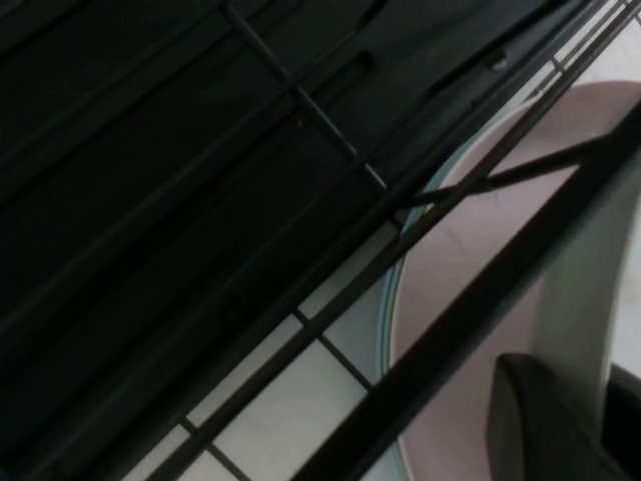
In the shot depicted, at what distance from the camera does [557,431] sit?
3.37 inches

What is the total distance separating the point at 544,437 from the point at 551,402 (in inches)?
0.42

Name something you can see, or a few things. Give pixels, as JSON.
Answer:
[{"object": "pink plate", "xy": [472, 261]}]

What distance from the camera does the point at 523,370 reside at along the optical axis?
0.105 m

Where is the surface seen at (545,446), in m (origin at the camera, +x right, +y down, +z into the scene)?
(0.030, 0.027, 0.082)

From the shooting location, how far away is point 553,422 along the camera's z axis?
0.088 metres

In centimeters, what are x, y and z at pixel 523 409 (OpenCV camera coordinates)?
(3.0, 2.5, 9.3)

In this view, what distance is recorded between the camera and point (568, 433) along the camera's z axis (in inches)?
3.34

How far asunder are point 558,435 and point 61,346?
15.6 centimetres

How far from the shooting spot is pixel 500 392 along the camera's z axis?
0.110 meters

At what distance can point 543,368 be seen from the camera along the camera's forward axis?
106 millimetres

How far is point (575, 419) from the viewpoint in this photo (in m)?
0.089

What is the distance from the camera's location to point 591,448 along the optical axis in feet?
0.267
